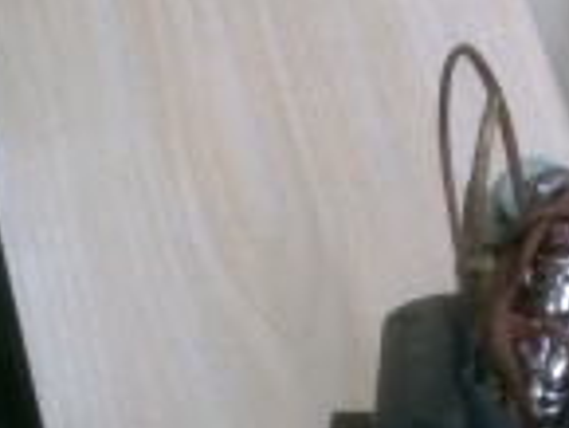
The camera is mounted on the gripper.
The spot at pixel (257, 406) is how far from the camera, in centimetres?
19.7cm
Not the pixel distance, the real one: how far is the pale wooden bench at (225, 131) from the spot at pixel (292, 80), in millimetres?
21mm
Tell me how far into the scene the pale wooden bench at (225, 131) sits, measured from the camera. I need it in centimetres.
21.7cm
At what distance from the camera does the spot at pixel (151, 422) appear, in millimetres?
201mm
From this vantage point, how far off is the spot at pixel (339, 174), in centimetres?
20.8cm
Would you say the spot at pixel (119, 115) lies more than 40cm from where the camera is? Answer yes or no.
no
